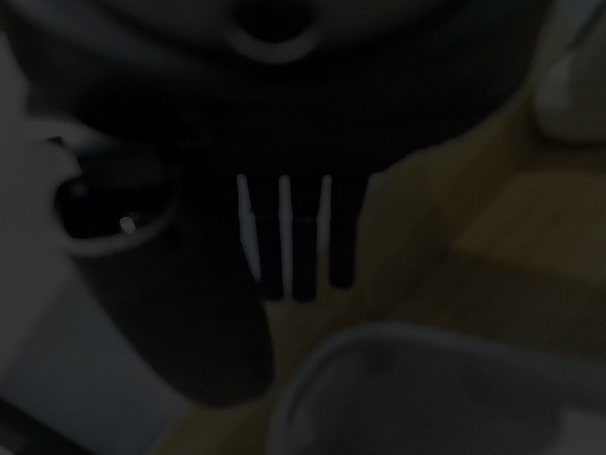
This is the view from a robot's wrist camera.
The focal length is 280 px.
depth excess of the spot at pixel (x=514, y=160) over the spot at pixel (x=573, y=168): 35mm.
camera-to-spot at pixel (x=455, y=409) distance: 128mm.
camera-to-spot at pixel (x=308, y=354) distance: 213mm.
